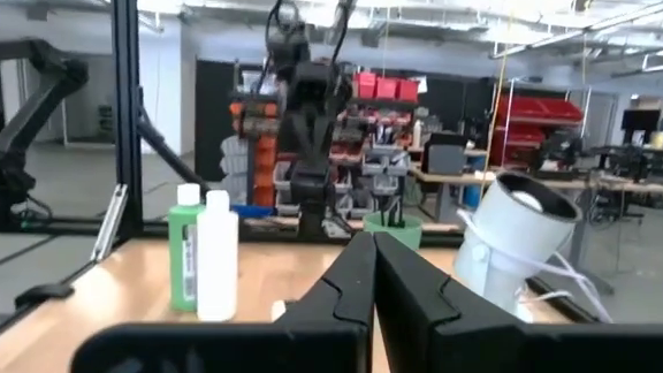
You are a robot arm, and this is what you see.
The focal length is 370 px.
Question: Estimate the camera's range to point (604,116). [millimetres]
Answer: 4548

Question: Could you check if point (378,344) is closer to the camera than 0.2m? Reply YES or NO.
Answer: NO.

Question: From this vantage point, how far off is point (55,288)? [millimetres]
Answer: 516

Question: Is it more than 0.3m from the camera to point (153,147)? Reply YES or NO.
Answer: YES.

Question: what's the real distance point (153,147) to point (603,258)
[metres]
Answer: 3.523

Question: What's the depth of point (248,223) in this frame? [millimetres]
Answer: 778

